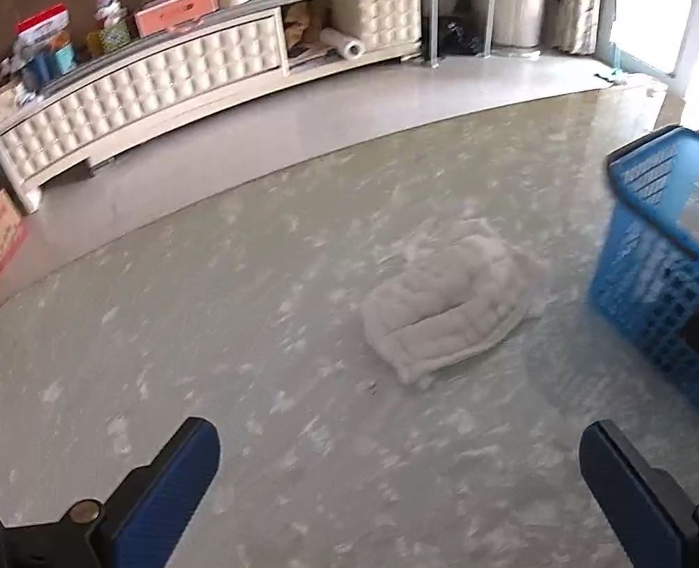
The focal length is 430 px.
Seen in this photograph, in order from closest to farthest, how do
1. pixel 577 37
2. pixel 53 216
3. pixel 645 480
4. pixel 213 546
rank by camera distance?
1. pixel 645 480
2. pixel 213 546
3. pixel 53 216
4. pixel 577 37

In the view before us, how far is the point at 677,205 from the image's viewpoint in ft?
1.01

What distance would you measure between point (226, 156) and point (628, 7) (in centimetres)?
195.3

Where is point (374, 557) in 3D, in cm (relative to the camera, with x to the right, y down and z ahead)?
(1.1, 16.8, 22.3)

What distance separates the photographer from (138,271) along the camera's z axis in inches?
15.74

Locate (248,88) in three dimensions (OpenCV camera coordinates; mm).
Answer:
(-377, -698, 1392)

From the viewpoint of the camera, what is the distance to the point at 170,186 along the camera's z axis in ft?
3.95

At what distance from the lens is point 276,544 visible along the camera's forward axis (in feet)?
0.77

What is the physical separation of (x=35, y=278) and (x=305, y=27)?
134.4 centimetres

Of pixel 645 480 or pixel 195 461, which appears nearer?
pixel 645 480

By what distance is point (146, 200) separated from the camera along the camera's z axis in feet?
3.87

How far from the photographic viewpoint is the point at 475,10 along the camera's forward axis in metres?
1.58

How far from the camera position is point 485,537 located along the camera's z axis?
0.726 ft

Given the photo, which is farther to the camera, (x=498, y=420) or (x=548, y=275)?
(x=548, y=275)

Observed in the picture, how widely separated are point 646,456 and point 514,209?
10.44 inches

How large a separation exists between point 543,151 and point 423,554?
453mm

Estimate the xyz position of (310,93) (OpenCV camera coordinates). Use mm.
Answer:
(-157, -710, 1482)

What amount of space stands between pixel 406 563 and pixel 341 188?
354 mm

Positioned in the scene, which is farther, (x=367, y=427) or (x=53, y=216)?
(x=53, y=216)

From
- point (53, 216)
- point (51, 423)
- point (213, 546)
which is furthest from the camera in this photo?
point (53, 216)

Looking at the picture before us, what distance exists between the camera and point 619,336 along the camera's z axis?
0.29 metres

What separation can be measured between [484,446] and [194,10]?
4.683 ft

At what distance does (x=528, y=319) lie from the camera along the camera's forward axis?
318mm
